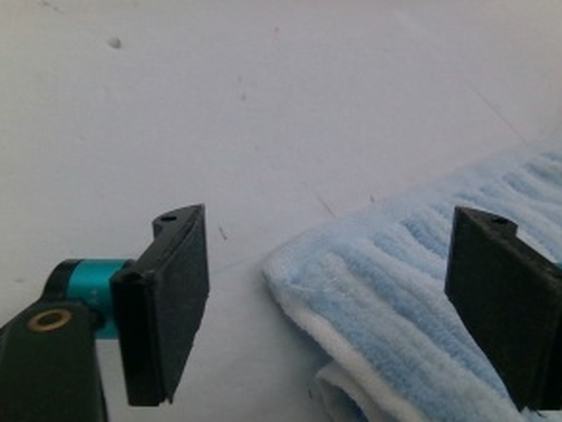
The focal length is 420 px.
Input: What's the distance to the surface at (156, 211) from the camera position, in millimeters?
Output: approx. 139 millimeters
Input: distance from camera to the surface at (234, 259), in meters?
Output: approx. 0.137 meters
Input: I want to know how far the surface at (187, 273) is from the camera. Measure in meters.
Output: approx. 0.084 meters
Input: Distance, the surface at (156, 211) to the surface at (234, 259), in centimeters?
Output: approx. 3.1 centimeters
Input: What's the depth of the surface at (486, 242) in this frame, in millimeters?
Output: approx. 87 millimeters
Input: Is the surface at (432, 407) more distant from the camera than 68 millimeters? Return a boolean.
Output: true
